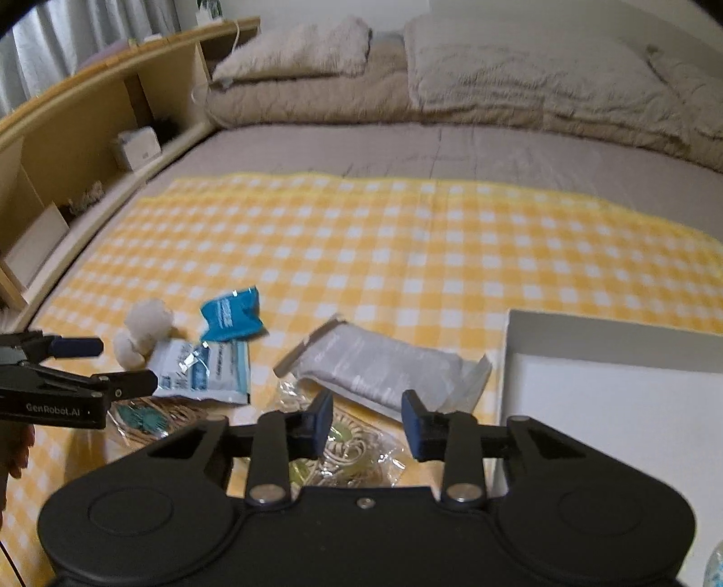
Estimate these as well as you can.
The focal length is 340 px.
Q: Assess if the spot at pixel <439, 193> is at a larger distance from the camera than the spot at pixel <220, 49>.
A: nope
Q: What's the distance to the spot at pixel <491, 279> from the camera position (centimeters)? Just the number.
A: 31.2
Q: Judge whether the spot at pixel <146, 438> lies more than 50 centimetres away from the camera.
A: nope
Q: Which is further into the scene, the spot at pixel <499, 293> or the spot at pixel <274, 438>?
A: spot at pixel <499, 293>
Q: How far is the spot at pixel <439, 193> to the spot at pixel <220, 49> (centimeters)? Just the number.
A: 83.9
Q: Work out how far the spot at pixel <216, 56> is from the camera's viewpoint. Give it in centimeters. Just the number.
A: 66.8
